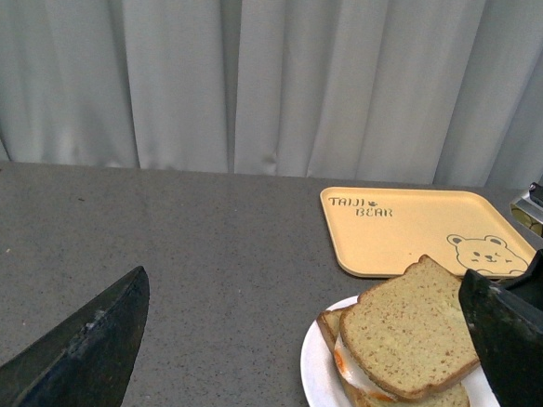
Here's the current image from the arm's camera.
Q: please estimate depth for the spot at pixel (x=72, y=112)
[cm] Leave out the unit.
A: 66.5
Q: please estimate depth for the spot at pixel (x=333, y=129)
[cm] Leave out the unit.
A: 67.7
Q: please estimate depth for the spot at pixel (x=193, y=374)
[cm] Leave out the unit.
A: 36.8
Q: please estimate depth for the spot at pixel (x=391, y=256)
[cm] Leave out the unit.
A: 54.9
